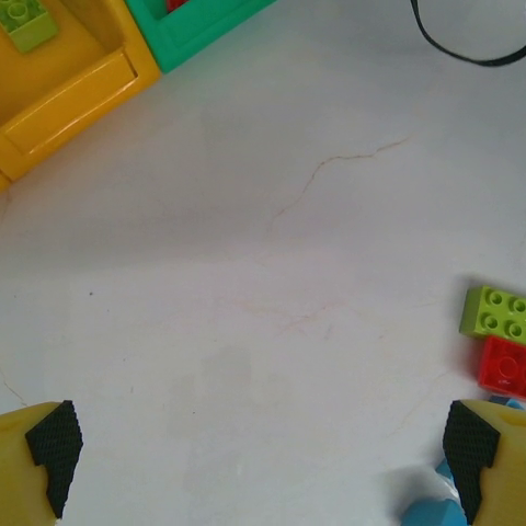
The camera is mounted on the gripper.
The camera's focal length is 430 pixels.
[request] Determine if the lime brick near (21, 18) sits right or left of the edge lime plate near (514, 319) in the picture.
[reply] left
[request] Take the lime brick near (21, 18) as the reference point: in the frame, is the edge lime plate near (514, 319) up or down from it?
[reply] down
